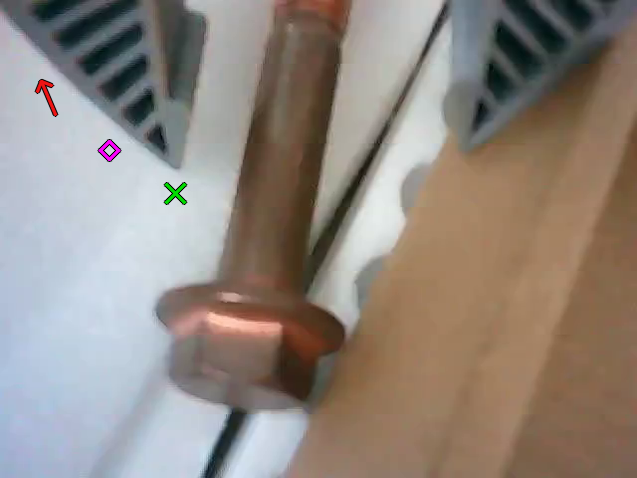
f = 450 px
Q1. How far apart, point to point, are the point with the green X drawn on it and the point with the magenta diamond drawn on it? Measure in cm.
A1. 2.0 cm

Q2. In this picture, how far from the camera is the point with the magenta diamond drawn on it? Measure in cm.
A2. 11.9 cm

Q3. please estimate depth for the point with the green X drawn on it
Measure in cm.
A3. 12.0 cm

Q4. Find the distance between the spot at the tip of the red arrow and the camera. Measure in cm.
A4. 11.7 cm

